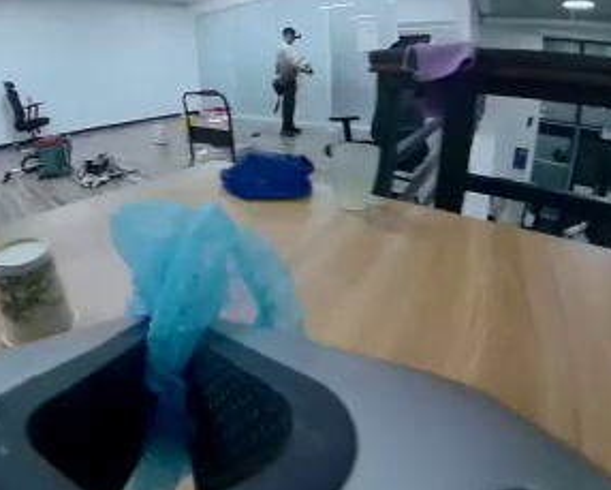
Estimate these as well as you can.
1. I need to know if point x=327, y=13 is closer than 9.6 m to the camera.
yes
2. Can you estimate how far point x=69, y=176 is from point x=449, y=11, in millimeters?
That's roughly 5314 mm.
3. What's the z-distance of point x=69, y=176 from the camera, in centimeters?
Estimated at 275.5 cm.
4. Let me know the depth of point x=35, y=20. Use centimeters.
It's about 302.2 cm away.
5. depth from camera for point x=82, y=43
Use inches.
Roughly 150.3 in.
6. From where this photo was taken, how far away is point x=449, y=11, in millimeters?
I'd estimate 3863 mm.
